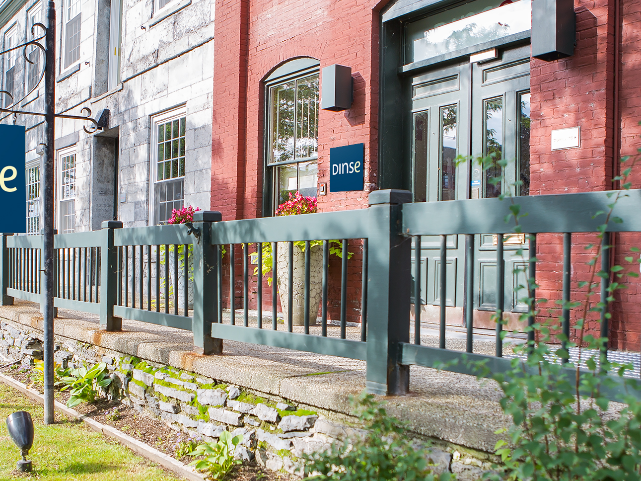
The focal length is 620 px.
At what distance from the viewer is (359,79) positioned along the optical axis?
6613mm

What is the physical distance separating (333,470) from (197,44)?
7.28 meters

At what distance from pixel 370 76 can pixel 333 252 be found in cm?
189

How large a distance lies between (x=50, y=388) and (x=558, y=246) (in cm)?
430

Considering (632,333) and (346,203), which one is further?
(346,203)

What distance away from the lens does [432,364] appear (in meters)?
2.98

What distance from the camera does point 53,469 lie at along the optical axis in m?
3.96

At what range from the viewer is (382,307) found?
3210mm

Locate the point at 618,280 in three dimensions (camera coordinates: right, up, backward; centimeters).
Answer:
(200, -27, -433)

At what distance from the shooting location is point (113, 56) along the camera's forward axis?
1180 centimetres

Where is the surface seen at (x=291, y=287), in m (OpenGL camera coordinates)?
(-0.18, -0.28, -3.70)

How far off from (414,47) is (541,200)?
14.1 feet

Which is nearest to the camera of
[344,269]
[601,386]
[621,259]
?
[601,386]

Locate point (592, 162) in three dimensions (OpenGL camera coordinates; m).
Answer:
(2.04, 0.59, -4.82)

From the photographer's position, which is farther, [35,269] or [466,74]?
[35,269]

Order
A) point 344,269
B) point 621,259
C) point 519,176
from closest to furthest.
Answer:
point 344,269
point 621,259
point 519,176

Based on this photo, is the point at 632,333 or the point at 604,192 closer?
the point at 604,192

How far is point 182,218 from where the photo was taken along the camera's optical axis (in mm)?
7457

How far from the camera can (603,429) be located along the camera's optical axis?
2.21 meters

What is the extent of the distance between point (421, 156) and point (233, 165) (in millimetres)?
2741

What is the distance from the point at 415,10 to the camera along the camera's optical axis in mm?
6249

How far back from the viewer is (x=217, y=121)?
8.40 meters

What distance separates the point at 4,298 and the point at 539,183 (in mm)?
6859
